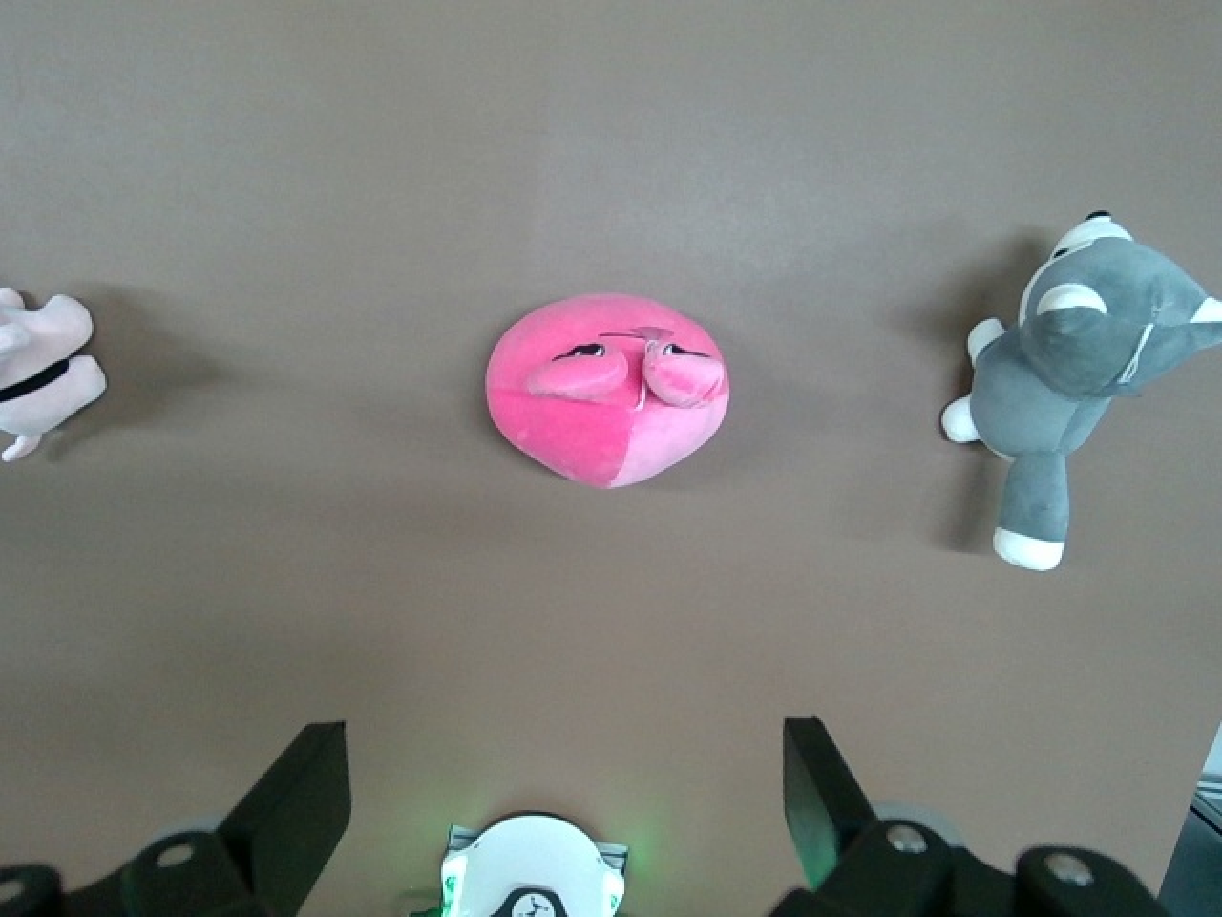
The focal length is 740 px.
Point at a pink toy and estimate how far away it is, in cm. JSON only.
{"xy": [608, 388], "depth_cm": 48.1}
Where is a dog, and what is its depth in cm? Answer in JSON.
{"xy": [1068, 373], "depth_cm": 54.1}
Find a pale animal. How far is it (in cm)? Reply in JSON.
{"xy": [39, 373], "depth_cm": 59.0}
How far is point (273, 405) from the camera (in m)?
0.65
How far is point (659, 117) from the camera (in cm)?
60.9
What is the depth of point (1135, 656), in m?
0.73
